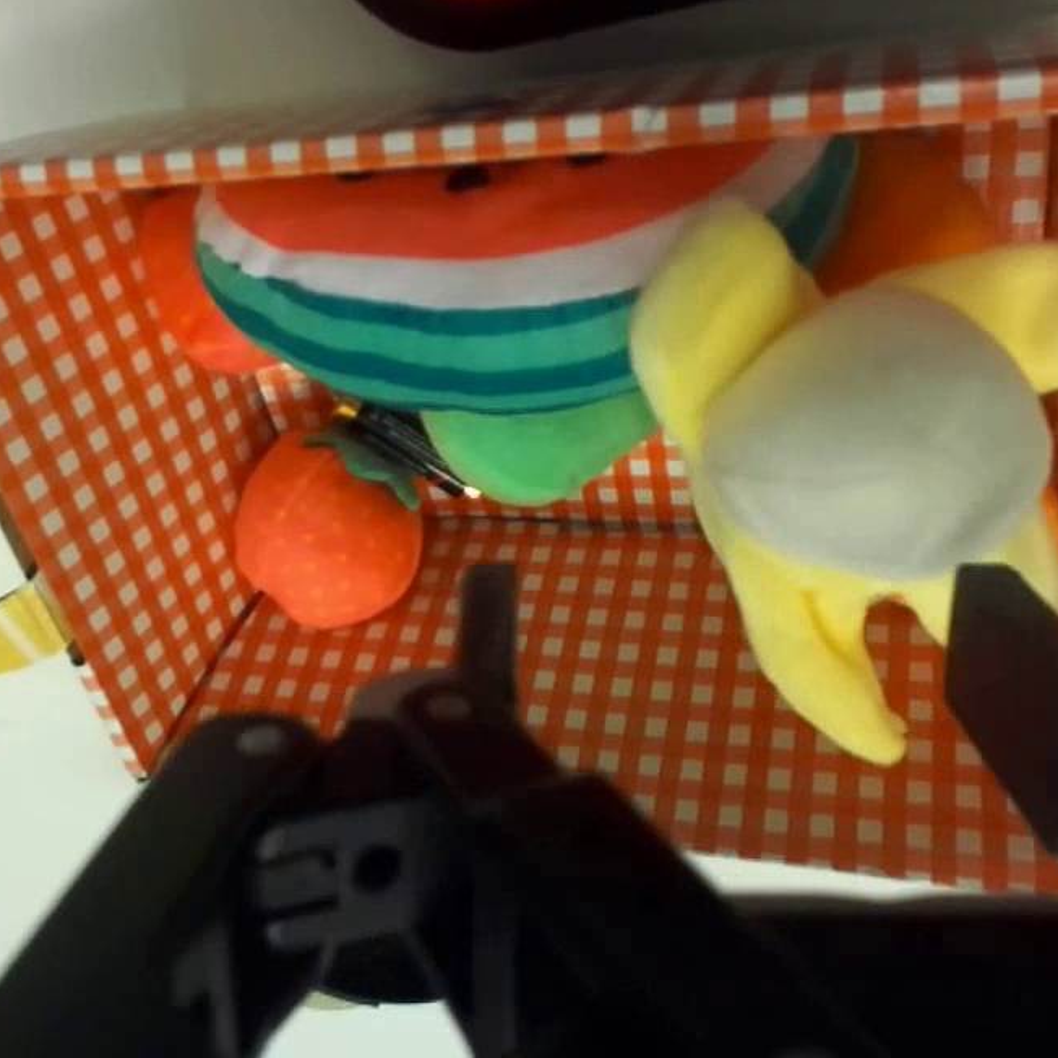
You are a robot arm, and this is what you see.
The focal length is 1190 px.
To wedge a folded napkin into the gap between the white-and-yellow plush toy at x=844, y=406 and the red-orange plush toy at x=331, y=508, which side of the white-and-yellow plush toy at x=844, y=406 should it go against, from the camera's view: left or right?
left

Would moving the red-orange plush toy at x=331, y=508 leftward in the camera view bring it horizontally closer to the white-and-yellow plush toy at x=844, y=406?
no

